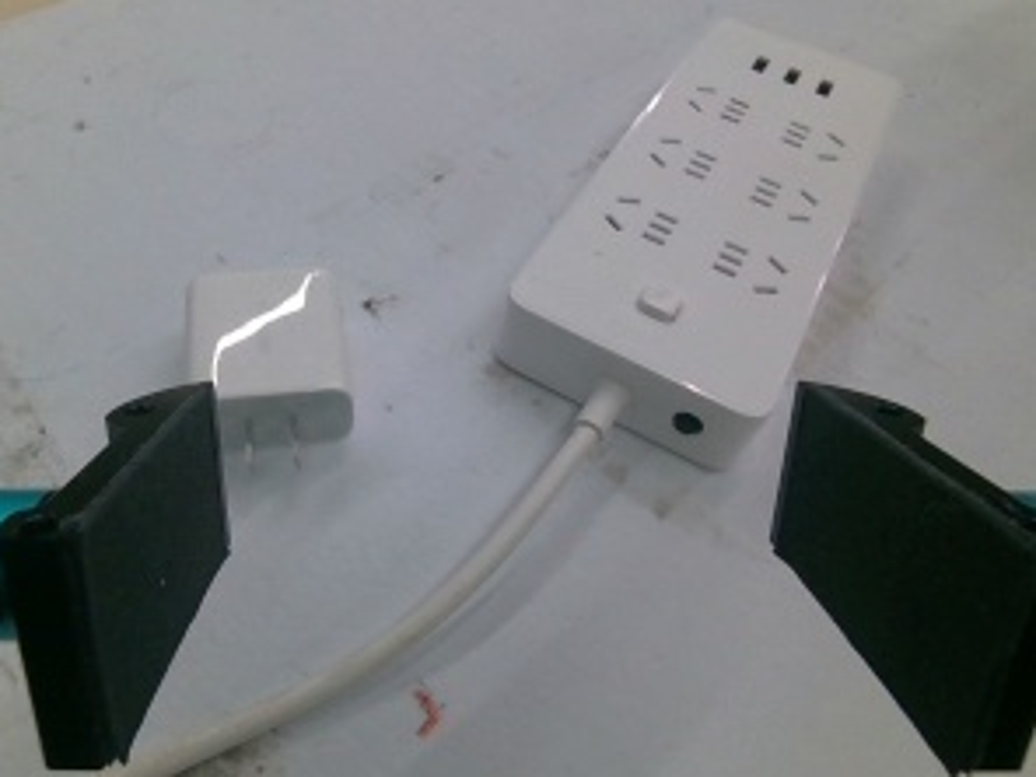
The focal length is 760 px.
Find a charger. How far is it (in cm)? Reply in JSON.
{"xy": [267, 341], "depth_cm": 22.0}
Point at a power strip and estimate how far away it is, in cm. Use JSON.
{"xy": [666, 285], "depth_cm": 24.1}
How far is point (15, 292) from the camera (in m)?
0.259
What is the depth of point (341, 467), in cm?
23.0
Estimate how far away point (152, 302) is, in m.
0.261
